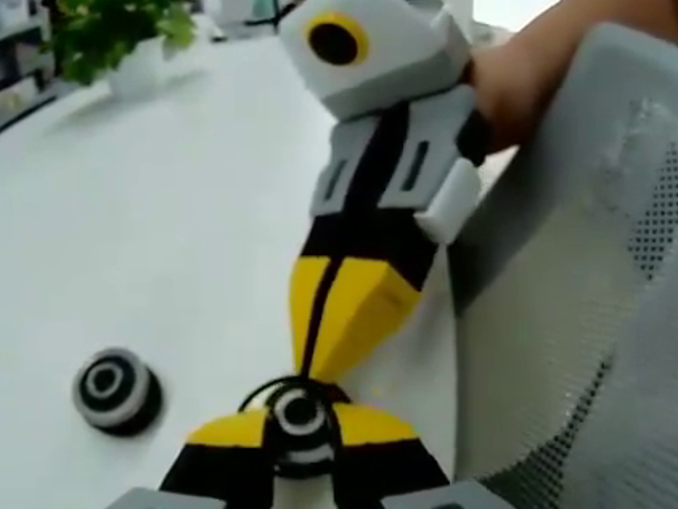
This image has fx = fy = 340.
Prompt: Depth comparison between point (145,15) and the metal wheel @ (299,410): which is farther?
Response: point (145,15)

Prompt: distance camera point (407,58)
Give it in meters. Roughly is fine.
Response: 0.12 meters

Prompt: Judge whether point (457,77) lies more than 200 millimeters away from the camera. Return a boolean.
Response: false

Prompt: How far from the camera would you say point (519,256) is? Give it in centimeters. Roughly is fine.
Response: 19 centimeters

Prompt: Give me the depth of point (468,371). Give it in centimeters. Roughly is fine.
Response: 19 centimeters

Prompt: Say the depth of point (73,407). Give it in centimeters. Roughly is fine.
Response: 13 centimeters

